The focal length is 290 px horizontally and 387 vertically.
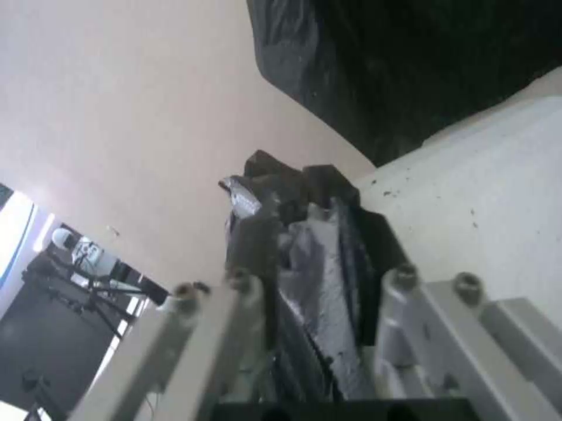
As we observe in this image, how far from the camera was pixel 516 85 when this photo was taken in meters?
0.313

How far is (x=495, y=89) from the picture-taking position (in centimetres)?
32.2

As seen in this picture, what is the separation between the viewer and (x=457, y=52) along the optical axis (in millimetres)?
305

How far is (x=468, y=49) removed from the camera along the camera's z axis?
0.993 feet

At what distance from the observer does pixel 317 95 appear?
0.963 ft
